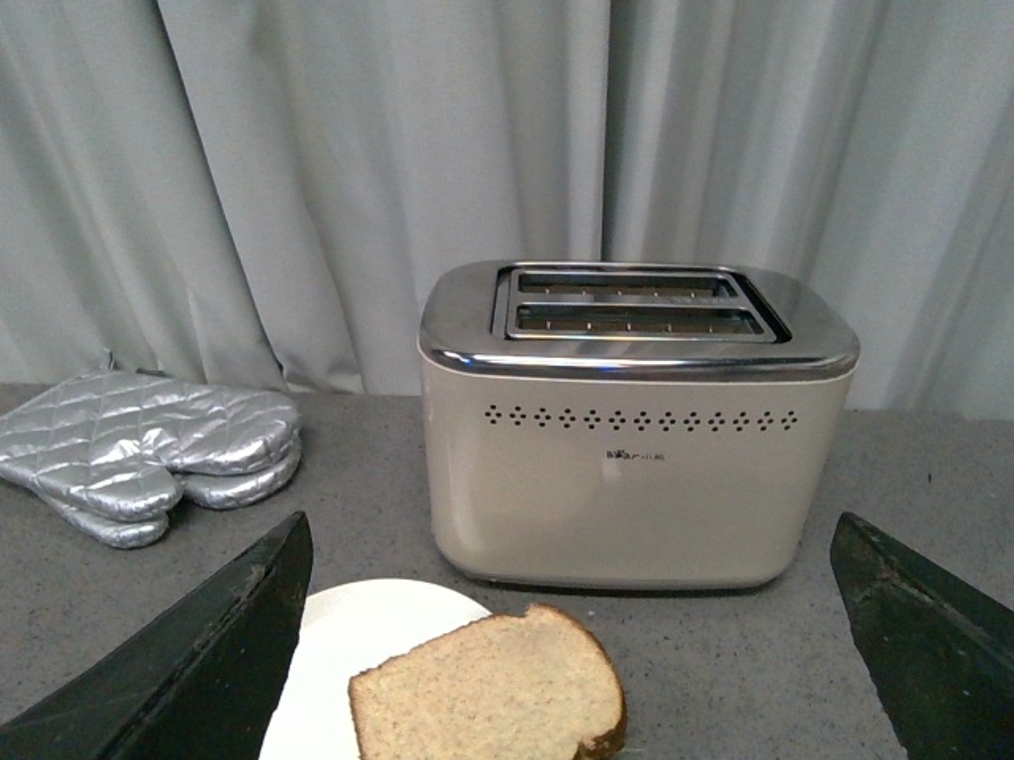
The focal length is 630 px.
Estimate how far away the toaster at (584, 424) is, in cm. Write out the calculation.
Physical size ≈ 23.4 cm
Edges: (424, 421), (833, 431)
Apparent size = sqrt((833 - 424)^2 + (431 - 421)^2) = 409 px
Depth = focal length * physical size / apparent size = 630 * 23.4 / 409 = 36.0 cm
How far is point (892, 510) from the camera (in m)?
0.502
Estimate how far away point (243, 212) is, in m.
0.525
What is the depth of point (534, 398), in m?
0.340
